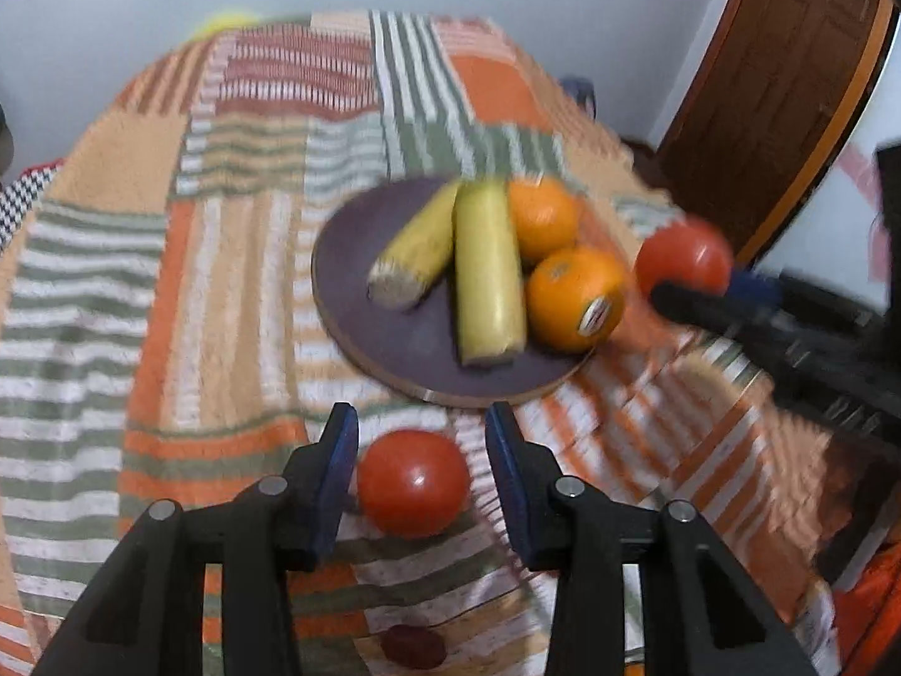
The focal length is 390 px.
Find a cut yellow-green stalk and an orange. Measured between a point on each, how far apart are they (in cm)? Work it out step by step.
Cut yellow-green stalk: pixel (488, 269), depth ~ 20.4 cm
Orange: pixel (575, 294), depth ~ 19.4 cm
Offset in the image plane ~ 4.8 cm
Depth offset = 20.4 - 19.4 = 1.0 cm
Distance = sqrt(offset in the image plane**2 + depth offset**2) = sqrt(4.8**2 + 1.0**2) = 4.9 cm
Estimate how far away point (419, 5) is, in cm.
94.4
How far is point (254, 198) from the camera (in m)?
0.27
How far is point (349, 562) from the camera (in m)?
0.14
